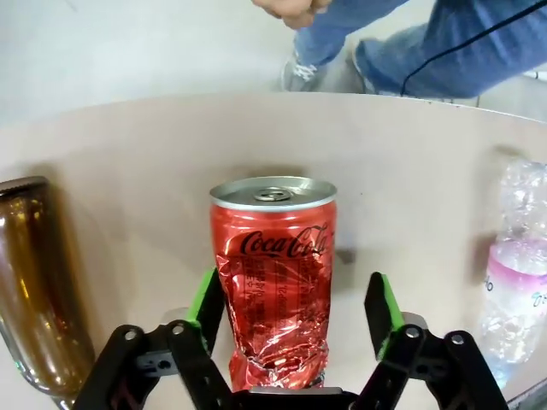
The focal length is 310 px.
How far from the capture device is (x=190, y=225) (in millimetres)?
152

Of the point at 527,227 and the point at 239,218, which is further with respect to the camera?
the point at 527,227

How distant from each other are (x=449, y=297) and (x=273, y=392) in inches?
6.07

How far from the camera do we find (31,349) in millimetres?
116

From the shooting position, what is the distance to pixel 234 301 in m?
0.12

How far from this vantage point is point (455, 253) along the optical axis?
0.549 feet

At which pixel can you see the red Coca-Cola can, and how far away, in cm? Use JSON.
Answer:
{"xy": [273, 273], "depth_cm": 11.1}

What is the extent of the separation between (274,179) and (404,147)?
73 mm

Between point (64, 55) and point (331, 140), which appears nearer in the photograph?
point (331, 140)

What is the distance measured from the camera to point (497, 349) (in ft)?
0.50

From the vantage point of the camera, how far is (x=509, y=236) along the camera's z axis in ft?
0.52

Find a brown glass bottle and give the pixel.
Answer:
(34, 282)

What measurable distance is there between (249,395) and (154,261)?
103 mm

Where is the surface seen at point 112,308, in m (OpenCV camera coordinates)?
(-0.097, 0.060, 0.163)

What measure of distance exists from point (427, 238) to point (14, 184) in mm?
217

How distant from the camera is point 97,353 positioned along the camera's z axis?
17.1 centimetres

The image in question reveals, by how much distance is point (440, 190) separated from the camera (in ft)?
0.51

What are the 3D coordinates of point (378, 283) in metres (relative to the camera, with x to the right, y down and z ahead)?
(0.048, 0.034, 0.133)
